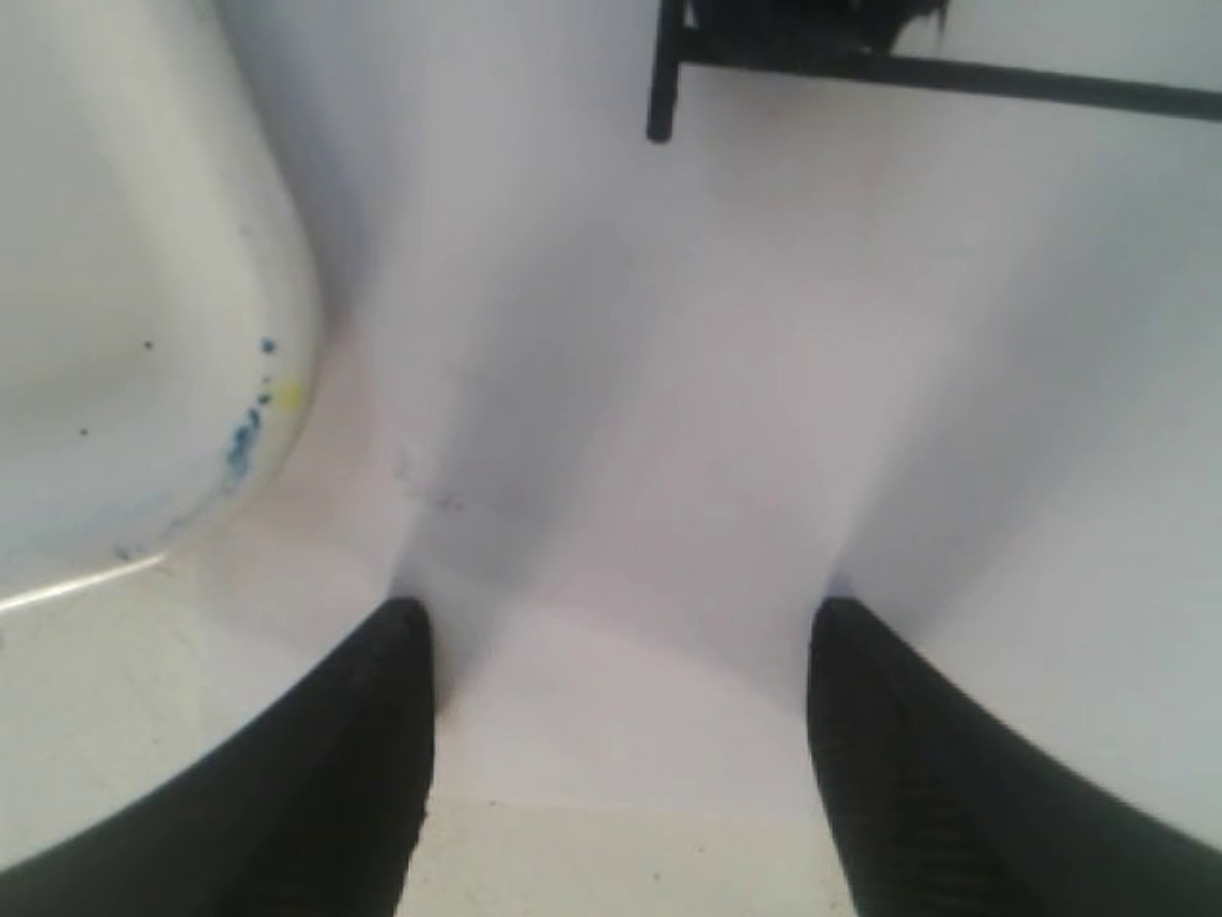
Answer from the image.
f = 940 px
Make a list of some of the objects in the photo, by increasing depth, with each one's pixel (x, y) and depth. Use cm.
black metal rack: [680, 42]; 10.1 cm
white plastic tray: [159, 298]; 10.8 cm

